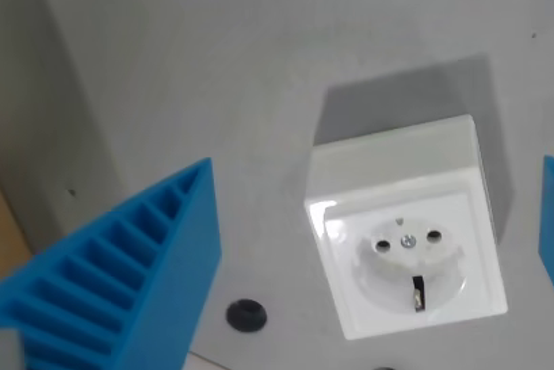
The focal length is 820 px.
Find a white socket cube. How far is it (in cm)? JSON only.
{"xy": [396, 201], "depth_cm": 27.5}
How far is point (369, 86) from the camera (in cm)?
30.8
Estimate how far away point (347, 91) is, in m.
0.31
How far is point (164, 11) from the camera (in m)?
0.30
